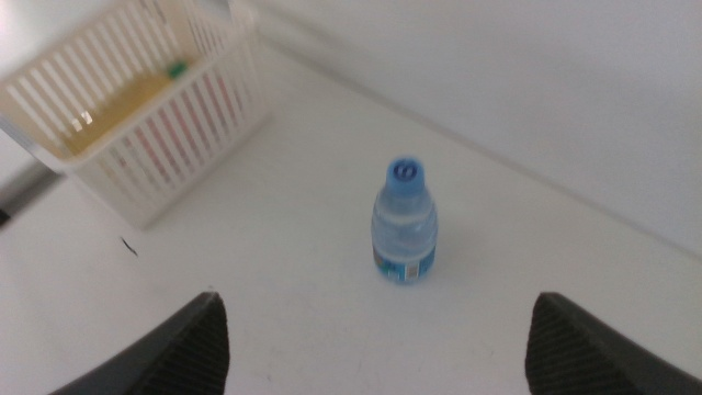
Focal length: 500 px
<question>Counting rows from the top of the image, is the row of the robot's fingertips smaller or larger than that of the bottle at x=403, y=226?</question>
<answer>larger</answer>
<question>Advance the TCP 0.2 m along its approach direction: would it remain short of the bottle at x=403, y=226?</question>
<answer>yes</answer>
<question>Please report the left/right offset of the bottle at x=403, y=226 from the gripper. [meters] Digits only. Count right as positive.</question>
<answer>0.037</answer>
